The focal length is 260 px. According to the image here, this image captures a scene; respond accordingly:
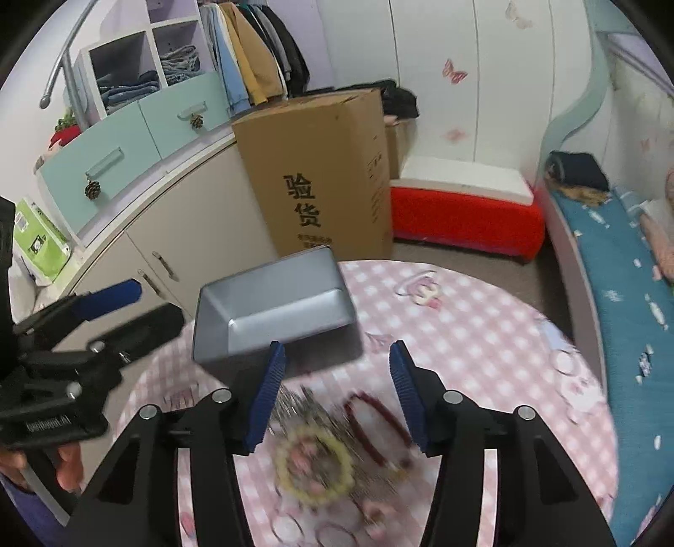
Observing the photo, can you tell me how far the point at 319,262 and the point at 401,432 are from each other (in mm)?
180

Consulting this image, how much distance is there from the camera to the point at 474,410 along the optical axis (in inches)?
2.59

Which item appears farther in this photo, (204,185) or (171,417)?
(204,185)

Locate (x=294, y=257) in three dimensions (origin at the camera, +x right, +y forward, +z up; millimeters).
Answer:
(-43, 252, 24)

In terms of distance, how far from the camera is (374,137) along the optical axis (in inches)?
30.14

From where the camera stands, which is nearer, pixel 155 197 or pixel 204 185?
pixel 155 197

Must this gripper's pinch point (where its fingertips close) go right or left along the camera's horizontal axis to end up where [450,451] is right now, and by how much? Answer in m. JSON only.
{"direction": "right", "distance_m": 0.028}

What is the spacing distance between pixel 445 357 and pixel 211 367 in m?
0.21

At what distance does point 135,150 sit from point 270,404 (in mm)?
858

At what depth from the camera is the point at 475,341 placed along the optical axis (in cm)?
22.4

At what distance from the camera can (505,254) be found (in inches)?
43.85

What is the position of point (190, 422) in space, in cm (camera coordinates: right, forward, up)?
(-4.6, 6.3, -4.4)

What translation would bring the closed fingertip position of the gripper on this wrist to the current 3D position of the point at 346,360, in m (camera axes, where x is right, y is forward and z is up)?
(0.006, 0.104, -0.036)

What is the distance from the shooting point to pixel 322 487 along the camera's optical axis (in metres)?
0.16

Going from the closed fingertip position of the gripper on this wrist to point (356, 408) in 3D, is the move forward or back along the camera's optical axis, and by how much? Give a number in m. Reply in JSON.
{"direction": "forward", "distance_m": 0.077}

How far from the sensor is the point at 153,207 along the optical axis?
57.8cm

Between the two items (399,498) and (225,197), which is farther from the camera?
(225,197)

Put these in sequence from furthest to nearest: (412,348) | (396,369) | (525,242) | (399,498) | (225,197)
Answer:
(525,242) → (225,197) → (412,348) → (399,498) → (396,369)

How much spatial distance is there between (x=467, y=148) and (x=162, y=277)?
1.47m

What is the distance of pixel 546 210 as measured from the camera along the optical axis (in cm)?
90.9

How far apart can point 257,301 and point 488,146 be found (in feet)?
4.51

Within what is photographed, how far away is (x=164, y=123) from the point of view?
0.59 m

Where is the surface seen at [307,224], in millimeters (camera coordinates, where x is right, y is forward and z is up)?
(-116, 960, 218)

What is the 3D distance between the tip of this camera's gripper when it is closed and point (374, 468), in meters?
0.12

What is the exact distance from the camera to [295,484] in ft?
0.54

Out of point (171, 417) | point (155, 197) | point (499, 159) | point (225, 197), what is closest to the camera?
point (171, 417)

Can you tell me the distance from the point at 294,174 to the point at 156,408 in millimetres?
843
